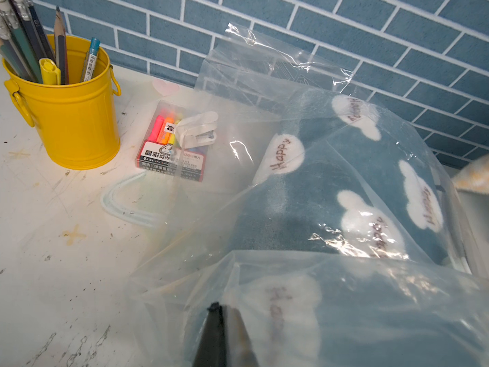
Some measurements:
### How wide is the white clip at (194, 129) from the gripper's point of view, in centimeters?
6.6 cm

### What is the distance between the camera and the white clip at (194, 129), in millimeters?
357 mm

